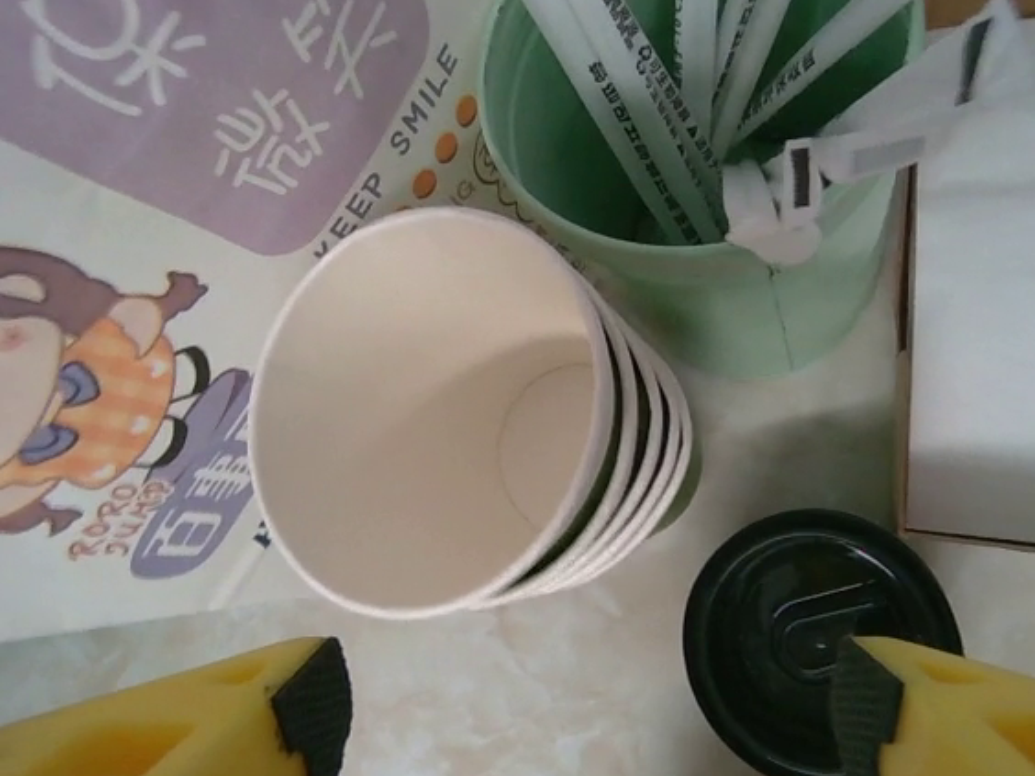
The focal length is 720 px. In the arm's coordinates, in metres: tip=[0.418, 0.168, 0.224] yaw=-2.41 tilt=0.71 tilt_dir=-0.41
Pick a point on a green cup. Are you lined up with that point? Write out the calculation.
Green cup: pixel (731, 314)
Going straight down, the gripper lands at: (758, 582)
Error right in the image ≈ 0.004 m
Error up in the image ≈ 0.078 m
Image right, in the arm's axes = (cos(yaw), sin(yaw)) = (cos(-2.41), sin(-2.41)) = (-0.744, -0.668)
Image up, in the arm's axes = (-sin(yaw), cos(yaw)) = (0.668, -0.744)
Move = error right × image right + error up × image up = 0.004 × (-0.744, -0.668) + 0.078 × (0.668, -0.744) = (0.049, -0.061) m
Target = tip + move = (0.418, 0.168) + (0.049, -0.061) = (0.467, 0.107) m
Length of the move = √(0.049² + (-0.061)²) = 0.078 m
Lined up (within 0.02 m)? 0.078 ≥ 0.02, so no
